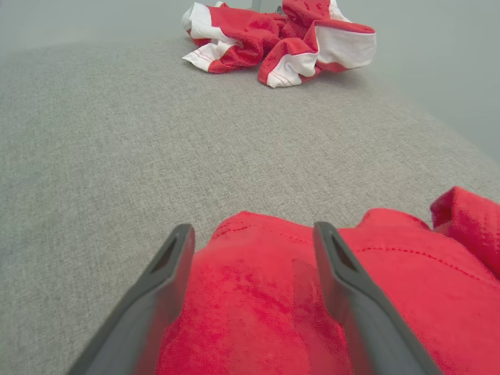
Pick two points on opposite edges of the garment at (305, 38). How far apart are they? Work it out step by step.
Physical span ≈ 17.4 cm
Endpoints: (196, 48), (374, 33)
Span in pixels = √((374 − 196)² + (48 − 33)²) = 179 px
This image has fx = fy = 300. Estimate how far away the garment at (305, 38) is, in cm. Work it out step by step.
Distance from the camera = focal length × physical span / span in pixels = 300 × 17.4 / 179 = 29.2 cm
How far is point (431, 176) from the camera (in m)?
0.23
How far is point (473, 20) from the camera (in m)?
0.49
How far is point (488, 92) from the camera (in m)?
0.50
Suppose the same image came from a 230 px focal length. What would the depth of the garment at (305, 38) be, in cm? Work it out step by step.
Distance from the camera = focal length × physical span / span in pixels = 230 × 17.4 / 179 = 22.4 cm
